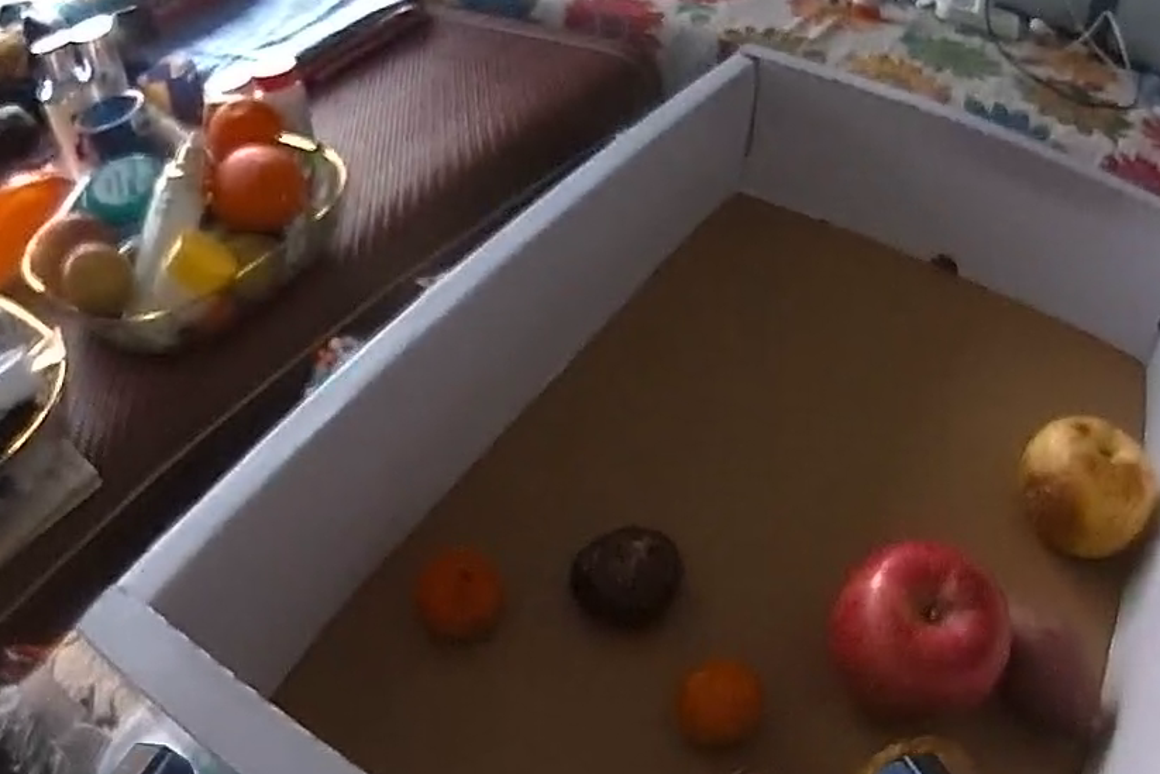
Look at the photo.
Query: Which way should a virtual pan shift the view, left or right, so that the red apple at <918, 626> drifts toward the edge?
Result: left
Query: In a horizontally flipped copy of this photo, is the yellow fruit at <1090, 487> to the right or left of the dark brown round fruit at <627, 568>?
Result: left
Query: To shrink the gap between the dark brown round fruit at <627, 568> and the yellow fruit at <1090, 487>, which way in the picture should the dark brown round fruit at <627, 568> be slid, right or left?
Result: right
